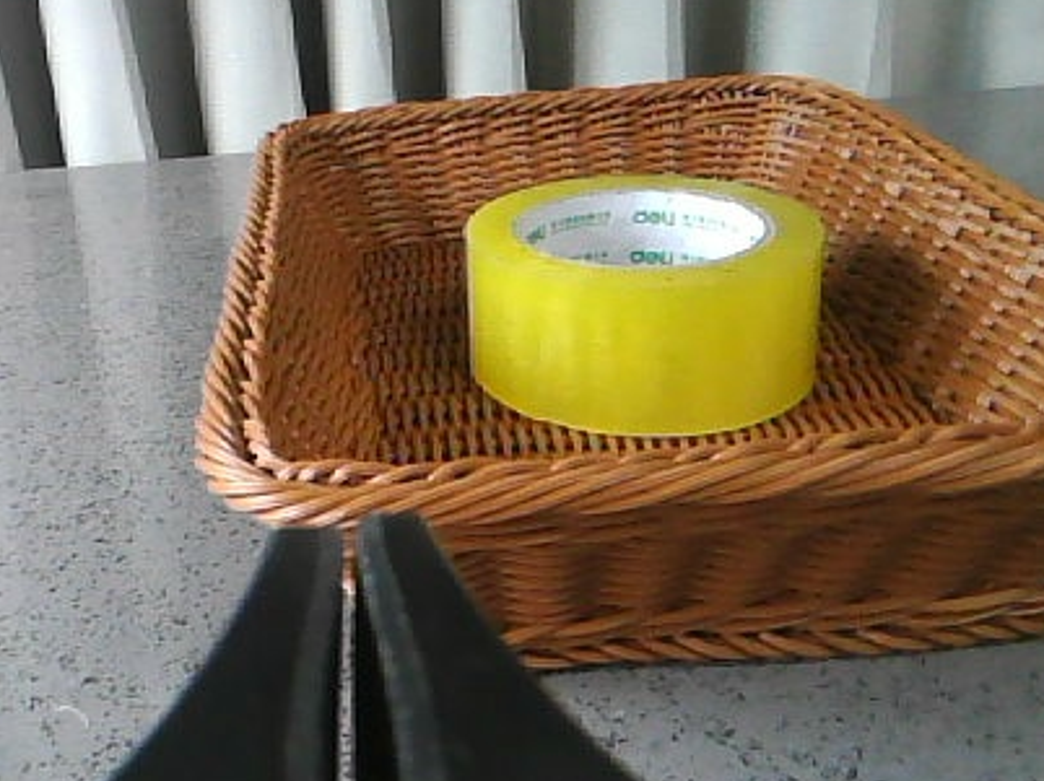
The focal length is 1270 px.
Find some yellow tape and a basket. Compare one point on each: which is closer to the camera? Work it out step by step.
Yellow tape: pixel (640, 302), depth ≈ 36.2 cm
Basket: pixel (998, 429), depth ≈ 26.5 cm
Depths: 26.5 < 36.2
Closer: basket
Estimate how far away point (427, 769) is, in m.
0.074
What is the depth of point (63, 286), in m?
0.575
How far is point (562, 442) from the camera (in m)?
0.387
